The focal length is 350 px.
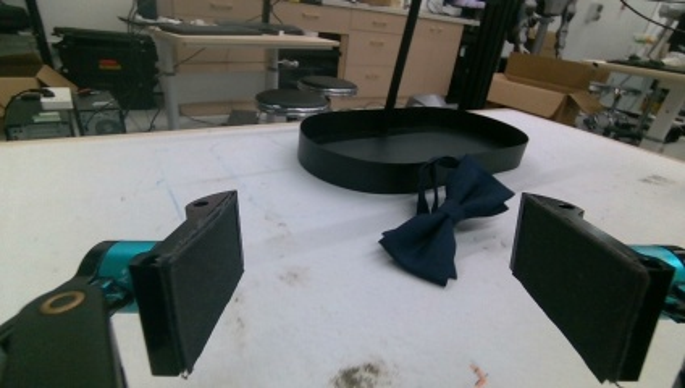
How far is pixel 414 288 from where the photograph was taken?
20.7 cm

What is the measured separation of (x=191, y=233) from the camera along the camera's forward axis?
7.4cm

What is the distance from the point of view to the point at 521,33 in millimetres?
3012

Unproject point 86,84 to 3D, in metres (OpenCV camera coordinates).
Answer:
(-1.645, -0.701, 2.231)

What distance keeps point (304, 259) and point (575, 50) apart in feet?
14.177

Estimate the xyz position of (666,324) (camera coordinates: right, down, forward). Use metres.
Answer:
(0.188, 0.076, 0.203)

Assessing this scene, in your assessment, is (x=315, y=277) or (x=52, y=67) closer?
(x=315, y=277)

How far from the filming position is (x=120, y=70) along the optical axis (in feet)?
7.539

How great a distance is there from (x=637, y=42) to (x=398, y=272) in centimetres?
422.7

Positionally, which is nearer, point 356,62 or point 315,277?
point 315,277

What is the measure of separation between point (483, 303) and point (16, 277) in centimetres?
25.1

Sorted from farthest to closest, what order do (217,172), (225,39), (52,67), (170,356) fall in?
(52,67), (225,39), (217,172), (170,356)

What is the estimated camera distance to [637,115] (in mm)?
3402

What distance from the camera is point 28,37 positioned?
2117 millimetres

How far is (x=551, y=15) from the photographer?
285.4 cm

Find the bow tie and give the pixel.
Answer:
[448,223]

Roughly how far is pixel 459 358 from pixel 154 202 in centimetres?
22.6

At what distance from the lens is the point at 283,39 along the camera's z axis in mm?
1547
